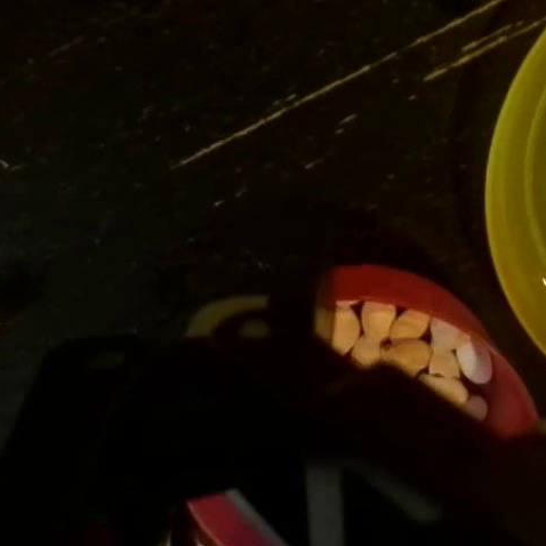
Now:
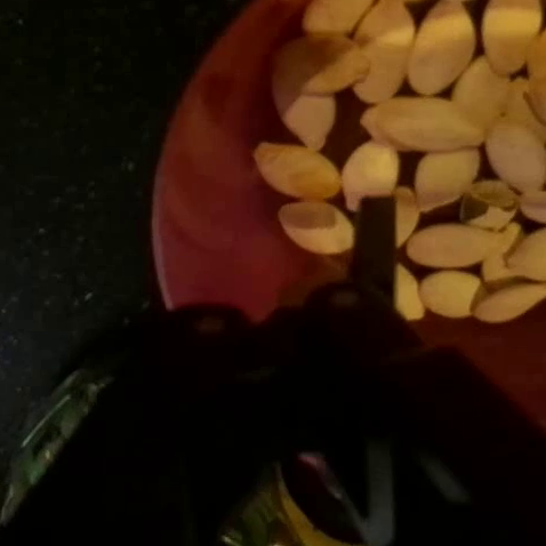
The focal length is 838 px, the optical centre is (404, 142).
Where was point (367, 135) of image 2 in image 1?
hidden
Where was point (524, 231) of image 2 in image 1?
hidden
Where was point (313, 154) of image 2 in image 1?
hidden
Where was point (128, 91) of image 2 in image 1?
[145, 290]
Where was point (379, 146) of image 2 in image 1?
hidden
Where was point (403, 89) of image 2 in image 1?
hidden
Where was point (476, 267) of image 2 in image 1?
hidden
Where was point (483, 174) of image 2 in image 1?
hidden
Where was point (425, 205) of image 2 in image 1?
hidden
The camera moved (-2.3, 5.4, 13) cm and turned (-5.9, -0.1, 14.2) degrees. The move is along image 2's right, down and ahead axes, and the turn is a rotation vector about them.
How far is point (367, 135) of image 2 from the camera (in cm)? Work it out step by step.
Same point in image 1: hidden, so can't triangulate
Depth: about 17.9 cm
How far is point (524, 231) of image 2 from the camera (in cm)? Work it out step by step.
Same point in image 1: hidden, so can't triangulate
Depth: about 19.0 cm
